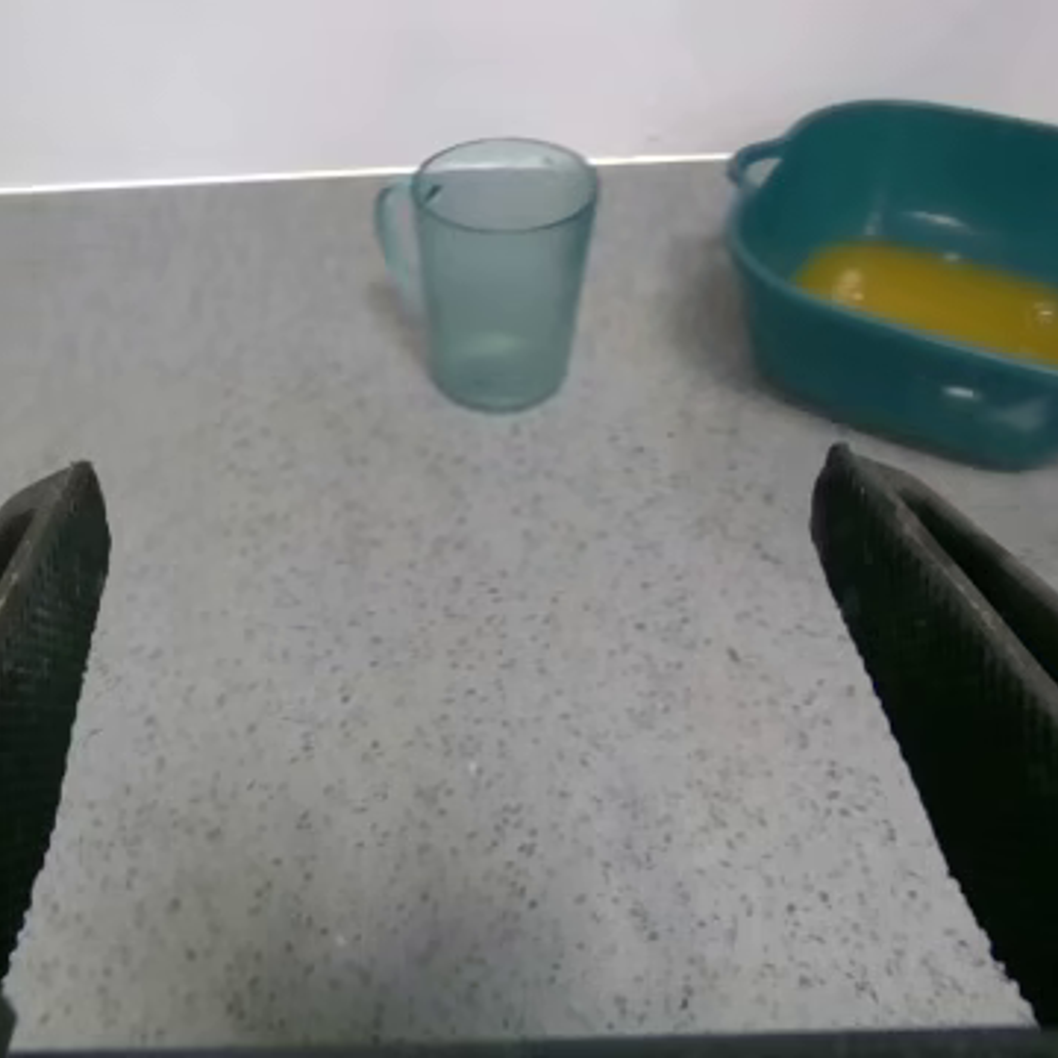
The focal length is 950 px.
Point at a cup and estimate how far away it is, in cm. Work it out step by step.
Pixel: (504, 271)
Edge pixels: (452, 400), (501, 140)
Span in pixels = √((501 - 452)² + (400 - 140)²) = 265 px
True span ≈ 12.5 cm
Depth = focal length × true span / span in pixels = 950 × 12.5 / 265 = 44.8 cm
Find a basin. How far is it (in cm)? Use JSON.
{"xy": [997, 216], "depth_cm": 51.1}
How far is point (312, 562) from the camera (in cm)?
42.4
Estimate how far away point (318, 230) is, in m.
0.608
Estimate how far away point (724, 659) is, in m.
0.379
